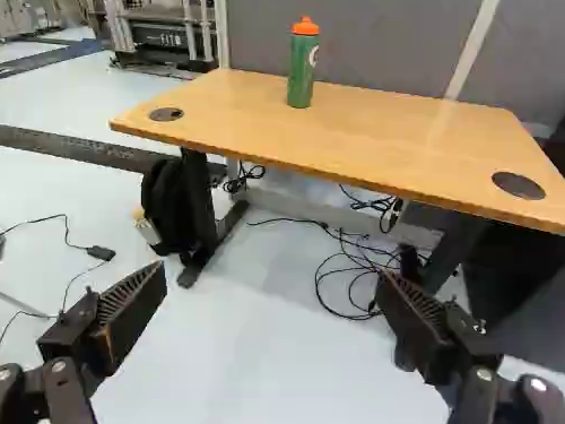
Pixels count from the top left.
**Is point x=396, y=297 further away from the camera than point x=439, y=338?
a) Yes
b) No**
a

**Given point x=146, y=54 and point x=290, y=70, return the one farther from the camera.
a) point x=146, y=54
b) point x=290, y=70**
a

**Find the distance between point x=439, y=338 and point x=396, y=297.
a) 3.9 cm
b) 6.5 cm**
a

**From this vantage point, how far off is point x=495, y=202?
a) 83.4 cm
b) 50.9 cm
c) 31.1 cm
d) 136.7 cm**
b

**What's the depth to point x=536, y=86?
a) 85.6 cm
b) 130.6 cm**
a

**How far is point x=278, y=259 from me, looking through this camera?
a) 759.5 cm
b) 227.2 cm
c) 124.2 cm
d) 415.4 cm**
c

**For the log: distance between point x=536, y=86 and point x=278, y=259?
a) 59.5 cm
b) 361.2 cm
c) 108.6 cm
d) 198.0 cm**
c

